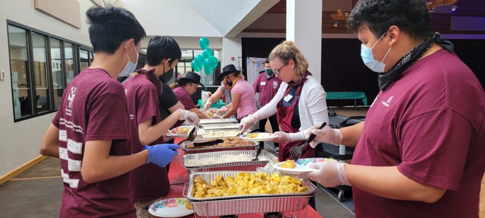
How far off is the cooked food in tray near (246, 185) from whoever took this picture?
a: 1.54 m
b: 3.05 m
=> a
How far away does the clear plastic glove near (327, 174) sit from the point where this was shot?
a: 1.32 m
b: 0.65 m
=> a
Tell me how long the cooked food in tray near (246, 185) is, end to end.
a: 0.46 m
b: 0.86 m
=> a
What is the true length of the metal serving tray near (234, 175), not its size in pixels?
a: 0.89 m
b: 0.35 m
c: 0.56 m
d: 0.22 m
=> c
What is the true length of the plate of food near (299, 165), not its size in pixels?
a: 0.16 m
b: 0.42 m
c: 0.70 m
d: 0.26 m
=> d
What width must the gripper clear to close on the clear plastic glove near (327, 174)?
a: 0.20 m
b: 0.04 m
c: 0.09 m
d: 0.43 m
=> c
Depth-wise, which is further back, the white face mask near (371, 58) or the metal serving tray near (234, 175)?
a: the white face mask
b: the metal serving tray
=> b
